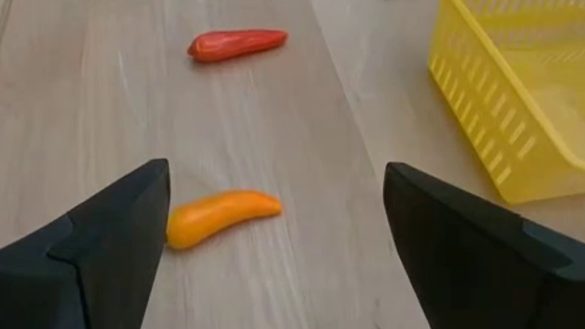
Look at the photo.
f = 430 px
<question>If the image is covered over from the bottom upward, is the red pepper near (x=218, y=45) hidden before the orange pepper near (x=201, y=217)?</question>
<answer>no</answer>
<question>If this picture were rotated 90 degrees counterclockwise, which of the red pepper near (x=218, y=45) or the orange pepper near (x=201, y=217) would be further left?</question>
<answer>the red pepper</answer>
